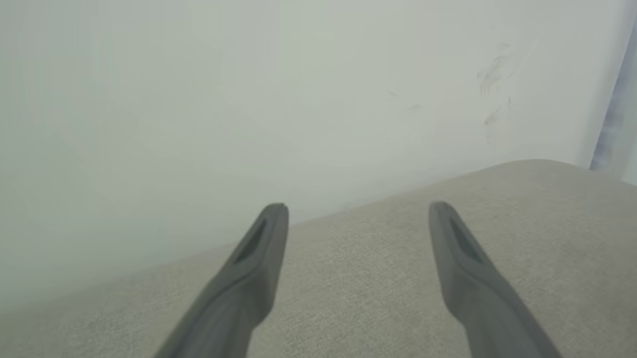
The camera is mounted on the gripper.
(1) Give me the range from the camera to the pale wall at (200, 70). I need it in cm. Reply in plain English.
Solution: Looking through the camera, the pale wall at (200, 70) is about 45.3 cm away.
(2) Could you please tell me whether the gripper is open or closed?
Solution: The gripper is open, with a clear gap between its two fingers.
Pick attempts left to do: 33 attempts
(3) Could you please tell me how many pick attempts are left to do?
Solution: 33 attempts
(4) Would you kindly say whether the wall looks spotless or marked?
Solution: Marked, with a few scuffs
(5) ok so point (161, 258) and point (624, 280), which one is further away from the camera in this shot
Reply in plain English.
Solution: Given point (161, 258) and point (624, 280), the farther one from the lens is point (161, 258).
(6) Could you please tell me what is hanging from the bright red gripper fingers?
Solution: The gripper fingers are actually grey rather than bright red, and nothing is hanging from them.
